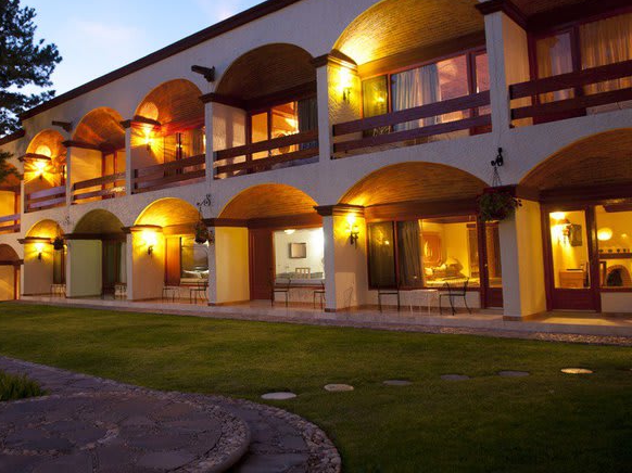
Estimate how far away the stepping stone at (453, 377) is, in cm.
760.4
